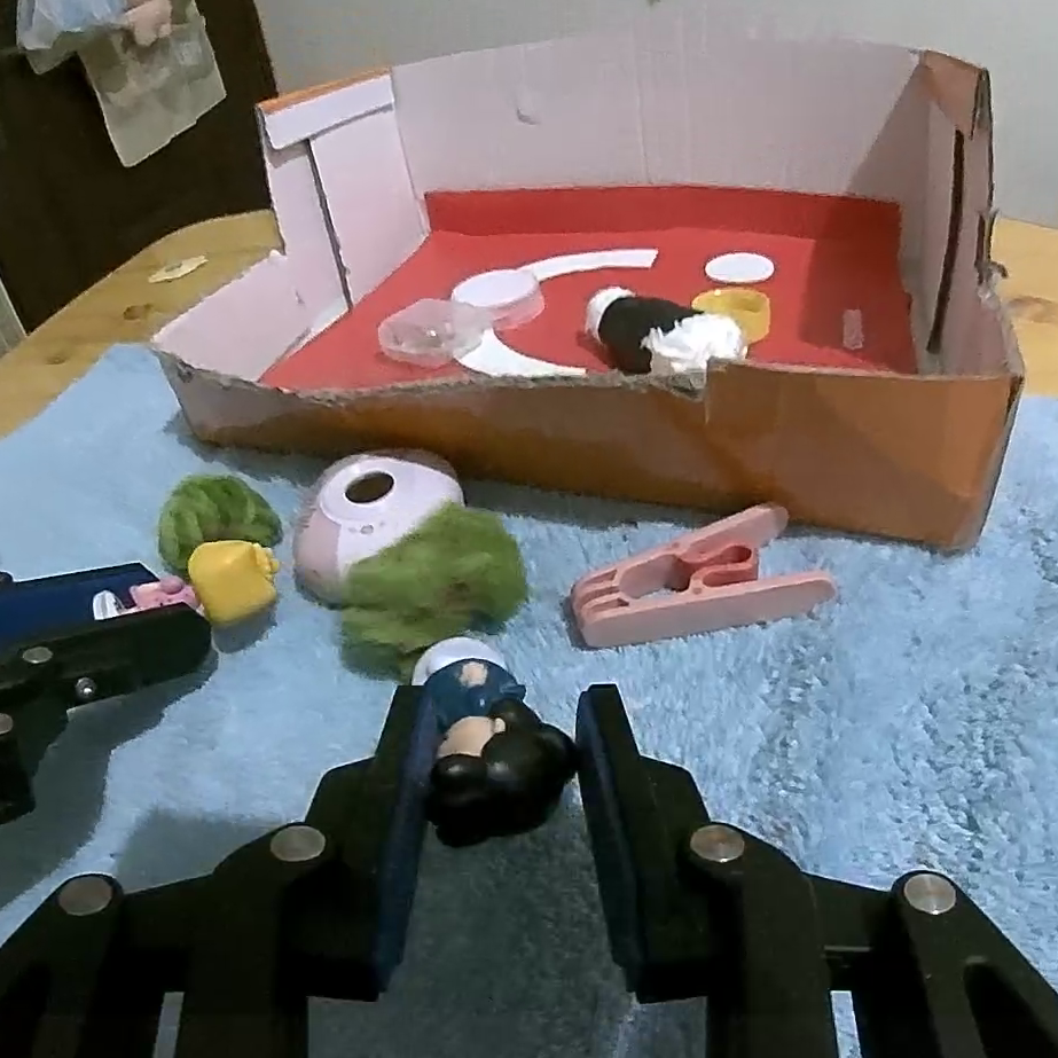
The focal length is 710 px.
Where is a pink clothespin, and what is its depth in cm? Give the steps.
Location: (694, 585)
Endpoints: (679, 537), (716, 629)
Span in the image = √((716 - 679)² + (629 - 537)²) = 99 px
Real span ≈ 2.4 cm
Depth = focal length × real span / span in the image = 710 × 2.4 / 99 = 17.2 cm
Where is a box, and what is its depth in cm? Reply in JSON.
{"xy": [663, 103], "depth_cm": 29.4}
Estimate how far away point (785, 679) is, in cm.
14.9
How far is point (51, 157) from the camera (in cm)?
92.5
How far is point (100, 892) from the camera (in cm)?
6.3
